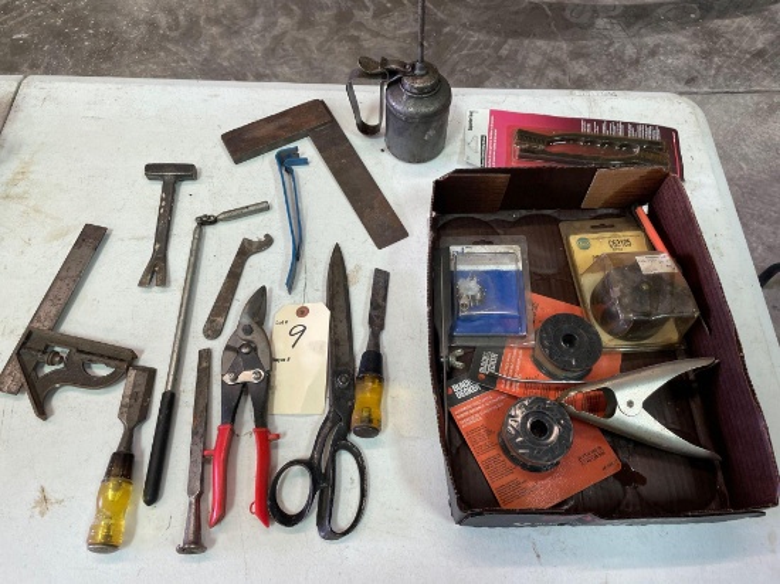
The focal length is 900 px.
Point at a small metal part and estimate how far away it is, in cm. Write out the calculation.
Position in the image: (197, 457)
Endpoints: (190, 553), (204, 349)
Apparent span = sqrt((204 - 190)^2 + (553 - 349)^2) = 204 px
True span: about 20.1 cm
Depth = focal length * true span / apparent span = 900 * 20.1 / 204 = 88.7 cm
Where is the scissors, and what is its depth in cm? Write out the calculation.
Position in the image: (331, 421)
Endpoints: (319, 535), (339, 248)
Apparent span = sqrt((339 - 319)^2 + (535 - 248)^2) = 288 px
True span: about 29.3 cm
Depth = focal length * true span / apparent span = 900 * 29.3 / 288 = 91.6 cm
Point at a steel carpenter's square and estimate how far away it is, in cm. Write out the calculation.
Position in the image: (332, 158)
Endpoints: (263, 118), (407, 233)
Apparent span = sqrt((407 - 263)^2 + (233 - 118)^2) = 184 px
True span: about 22.5 cm
Depth = focal length * true span / apparent span = 900 * 22.5 / 184 = 110.1 cm
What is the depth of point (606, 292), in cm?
94.7
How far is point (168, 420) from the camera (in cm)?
91.2
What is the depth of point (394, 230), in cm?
104.5
